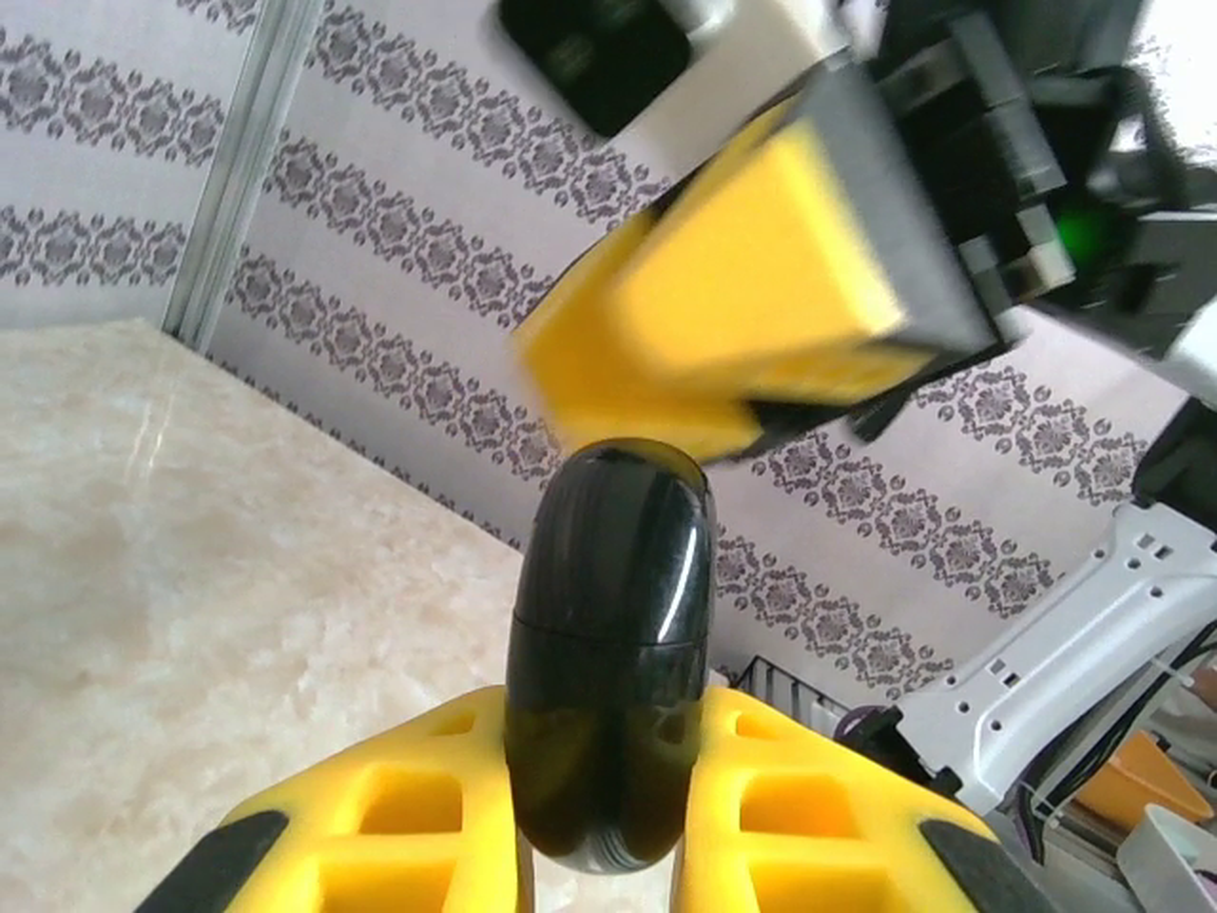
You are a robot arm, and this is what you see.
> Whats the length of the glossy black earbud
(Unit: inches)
about 1.7 inches
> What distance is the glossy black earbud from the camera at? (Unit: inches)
about 2.7 inches
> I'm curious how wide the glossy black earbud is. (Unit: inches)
about 0.8 inches
